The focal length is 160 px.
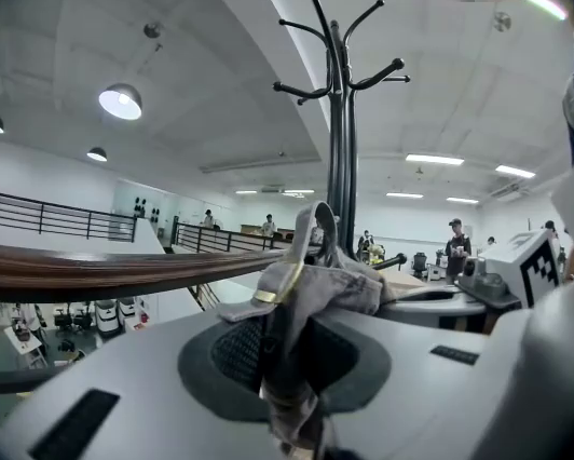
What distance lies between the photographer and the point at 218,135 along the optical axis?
3.498 meters

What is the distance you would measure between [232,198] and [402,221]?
20.377ft

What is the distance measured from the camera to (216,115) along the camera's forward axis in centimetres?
279.3

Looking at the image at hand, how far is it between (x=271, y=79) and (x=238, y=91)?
2.142ft

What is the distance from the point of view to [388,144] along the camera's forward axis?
125.01 inches

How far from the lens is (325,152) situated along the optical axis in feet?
6.050

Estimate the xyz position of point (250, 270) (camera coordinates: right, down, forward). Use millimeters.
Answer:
(-133, 151, 586)

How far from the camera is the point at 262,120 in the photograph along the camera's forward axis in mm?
2954

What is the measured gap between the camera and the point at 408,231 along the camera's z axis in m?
5.061

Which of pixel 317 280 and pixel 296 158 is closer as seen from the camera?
pixel 317 280

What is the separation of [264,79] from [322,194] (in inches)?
151.71

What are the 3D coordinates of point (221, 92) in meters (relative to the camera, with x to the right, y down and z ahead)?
(-1.132, -2.441, 2.197)

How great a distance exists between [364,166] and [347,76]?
4842mm

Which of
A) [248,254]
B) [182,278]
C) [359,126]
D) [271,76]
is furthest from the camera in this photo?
[359,126]

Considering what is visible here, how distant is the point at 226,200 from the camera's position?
5695mm

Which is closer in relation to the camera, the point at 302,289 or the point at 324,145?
the point at 302,289

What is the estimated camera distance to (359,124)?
9.246 ft

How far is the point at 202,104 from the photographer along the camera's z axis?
2.440 meters

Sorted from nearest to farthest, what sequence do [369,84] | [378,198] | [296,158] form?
[369,84] < [296,158] < [378,198]

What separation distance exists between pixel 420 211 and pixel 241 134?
20.654ft

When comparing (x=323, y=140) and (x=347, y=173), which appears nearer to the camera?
(x=347, y=173)

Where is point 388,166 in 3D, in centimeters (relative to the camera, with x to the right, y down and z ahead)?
(287.0, -172.8, 398.4)

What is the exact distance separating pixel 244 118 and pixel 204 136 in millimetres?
1408
